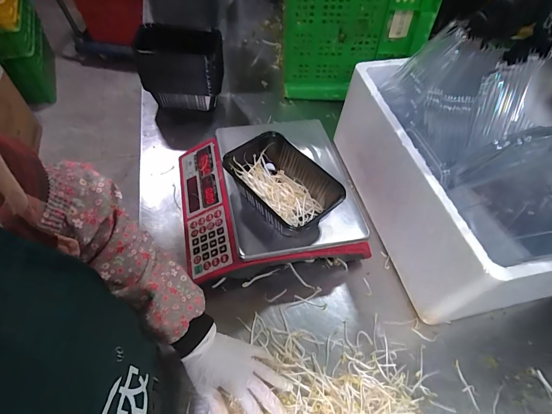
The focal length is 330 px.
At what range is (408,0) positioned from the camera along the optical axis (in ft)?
2.419

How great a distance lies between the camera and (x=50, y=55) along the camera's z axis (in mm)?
1965

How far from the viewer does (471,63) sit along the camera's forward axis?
552 millimetres

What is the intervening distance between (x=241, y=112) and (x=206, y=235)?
410mm

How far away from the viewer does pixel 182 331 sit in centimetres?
41.6

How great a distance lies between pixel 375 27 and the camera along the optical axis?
776 mm

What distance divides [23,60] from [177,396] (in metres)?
2.067

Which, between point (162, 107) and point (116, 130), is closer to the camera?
point (162, 107)

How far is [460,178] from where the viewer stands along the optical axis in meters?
0.497

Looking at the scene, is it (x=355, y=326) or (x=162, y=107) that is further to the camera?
(x=162, y=107)

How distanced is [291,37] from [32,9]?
2.019 m

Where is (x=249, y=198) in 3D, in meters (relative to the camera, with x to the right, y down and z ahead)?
(-0.046, -0.014, 0.562)

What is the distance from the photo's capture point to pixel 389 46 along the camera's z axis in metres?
0.809

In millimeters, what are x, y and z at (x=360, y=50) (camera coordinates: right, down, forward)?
(200, -373, 818)

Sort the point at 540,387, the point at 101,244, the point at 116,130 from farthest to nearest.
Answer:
the point at 116,130
the point at 540,387
the point at 101,244

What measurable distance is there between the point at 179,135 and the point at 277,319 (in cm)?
49.6

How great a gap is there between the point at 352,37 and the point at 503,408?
0.782 meters

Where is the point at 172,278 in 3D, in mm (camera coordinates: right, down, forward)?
(-137, 96, 432)

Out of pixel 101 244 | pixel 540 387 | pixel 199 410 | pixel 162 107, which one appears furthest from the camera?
pixel 162 107

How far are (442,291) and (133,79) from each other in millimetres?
2108

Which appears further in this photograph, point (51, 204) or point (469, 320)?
point (469, 320)

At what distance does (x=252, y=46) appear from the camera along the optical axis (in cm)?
105.4

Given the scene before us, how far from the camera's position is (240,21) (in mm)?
1133
